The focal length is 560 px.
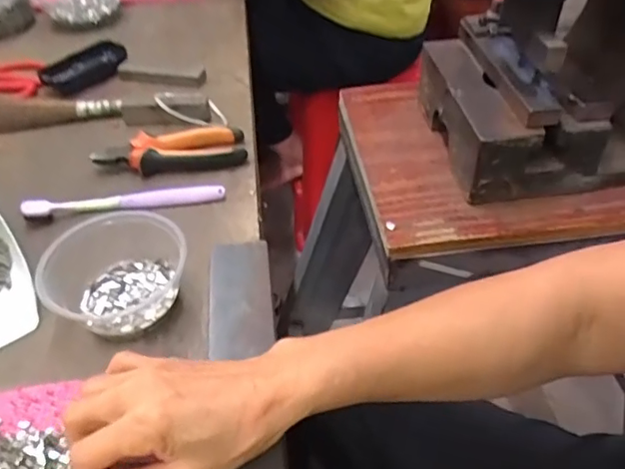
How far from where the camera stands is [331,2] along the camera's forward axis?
1059 millimetres

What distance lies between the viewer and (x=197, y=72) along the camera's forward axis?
0.697 meters

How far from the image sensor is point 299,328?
1105 millimetres

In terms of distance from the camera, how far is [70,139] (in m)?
0.628

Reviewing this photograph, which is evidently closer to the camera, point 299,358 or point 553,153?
point 299,358

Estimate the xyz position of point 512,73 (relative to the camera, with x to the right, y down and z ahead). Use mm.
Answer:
(215, -173, 598)

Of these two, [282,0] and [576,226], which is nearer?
[576,226]

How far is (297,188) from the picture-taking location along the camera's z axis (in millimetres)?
1440

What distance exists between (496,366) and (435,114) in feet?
1.235

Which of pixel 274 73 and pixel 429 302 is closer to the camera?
pixel 429 302

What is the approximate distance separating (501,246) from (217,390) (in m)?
0.348

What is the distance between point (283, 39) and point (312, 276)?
1.870ft

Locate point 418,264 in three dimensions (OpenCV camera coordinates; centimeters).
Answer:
(10.5, 3.0, 55.1)

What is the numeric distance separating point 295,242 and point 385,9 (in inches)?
25.41

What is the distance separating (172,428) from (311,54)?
3.484 ft

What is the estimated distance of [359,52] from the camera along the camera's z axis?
118.3 cm

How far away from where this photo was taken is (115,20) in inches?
32.66

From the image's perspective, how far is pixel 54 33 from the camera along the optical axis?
2.708 feet

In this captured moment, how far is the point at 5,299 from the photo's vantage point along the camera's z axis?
45.1 centimetres

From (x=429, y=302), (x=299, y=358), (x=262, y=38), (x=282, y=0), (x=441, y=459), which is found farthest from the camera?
(x=262, y=38)

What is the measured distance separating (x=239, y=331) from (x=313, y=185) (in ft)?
3.104

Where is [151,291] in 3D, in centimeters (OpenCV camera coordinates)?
(-12.7, 4.5, 43.8)

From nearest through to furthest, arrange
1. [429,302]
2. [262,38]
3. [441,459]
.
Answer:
1. [429,302]
2. [441,459]
3. [262,38]
